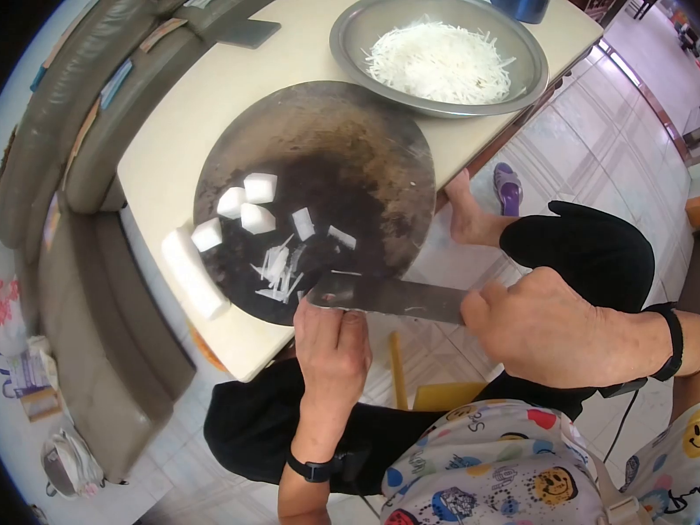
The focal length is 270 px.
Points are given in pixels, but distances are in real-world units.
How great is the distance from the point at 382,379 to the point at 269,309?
57.6 centimetres

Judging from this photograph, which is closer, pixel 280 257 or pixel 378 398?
pixel 280 257

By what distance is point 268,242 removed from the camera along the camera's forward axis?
29.8 cm

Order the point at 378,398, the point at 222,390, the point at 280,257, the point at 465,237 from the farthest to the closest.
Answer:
the point at 378,398 → the point at 465,237 → the point at 222,390 → the point at 280,257

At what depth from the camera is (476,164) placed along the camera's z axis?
0.61 metres

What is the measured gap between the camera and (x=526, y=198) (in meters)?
0.70

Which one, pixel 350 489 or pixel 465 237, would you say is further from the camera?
pixel 465 237

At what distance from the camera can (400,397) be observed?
52.7cm

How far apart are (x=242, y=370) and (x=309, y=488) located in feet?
0.62

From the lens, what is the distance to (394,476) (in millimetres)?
292

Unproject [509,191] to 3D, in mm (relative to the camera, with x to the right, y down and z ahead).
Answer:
(488, -229, 711)

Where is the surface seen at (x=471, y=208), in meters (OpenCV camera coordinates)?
(0.265, -0.123, 0.543)

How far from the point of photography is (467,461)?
0.24 metres

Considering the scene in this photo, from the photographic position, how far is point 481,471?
0.20 metres

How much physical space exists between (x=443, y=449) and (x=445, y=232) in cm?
60.5

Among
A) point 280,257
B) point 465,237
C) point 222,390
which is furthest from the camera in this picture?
point 465,237

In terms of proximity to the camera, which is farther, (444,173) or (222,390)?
(222,390)

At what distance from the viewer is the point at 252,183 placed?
0.943 ft

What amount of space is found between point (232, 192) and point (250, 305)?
0.433 feet

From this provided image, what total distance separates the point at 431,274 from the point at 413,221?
0.51 m

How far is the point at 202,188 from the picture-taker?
32.4 cm

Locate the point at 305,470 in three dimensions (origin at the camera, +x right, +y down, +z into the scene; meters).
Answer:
(-0.058, 0.245, 0.248)

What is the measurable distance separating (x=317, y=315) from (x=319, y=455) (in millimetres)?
170
